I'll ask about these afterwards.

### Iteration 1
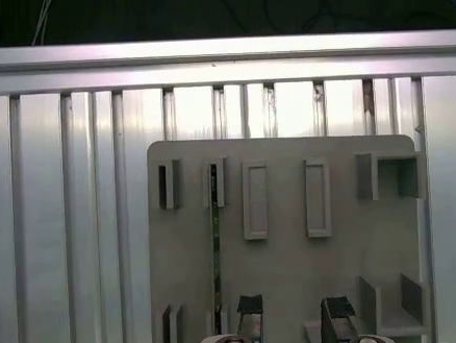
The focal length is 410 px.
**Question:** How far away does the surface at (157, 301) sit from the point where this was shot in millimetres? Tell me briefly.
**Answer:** Looks like 322 mm.


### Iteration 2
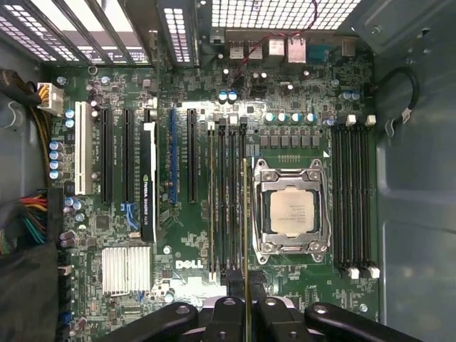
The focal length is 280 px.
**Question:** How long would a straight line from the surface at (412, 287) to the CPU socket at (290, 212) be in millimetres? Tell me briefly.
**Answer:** It's about 120 mm.

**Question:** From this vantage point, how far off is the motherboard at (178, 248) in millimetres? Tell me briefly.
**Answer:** Its depth is about 273 mm.

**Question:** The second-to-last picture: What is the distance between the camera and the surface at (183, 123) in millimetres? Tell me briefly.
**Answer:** 328 mm from the camera.

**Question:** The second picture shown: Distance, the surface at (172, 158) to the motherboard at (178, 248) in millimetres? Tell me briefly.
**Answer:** About 88 mm, straight-line.

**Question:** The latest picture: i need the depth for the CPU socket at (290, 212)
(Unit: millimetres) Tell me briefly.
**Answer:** Around 273 mm.

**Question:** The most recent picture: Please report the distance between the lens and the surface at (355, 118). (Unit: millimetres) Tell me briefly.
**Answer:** 269 mm, roughly.

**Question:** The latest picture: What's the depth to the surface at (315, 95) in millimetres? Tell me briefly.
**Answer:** 286 mm from the camera.

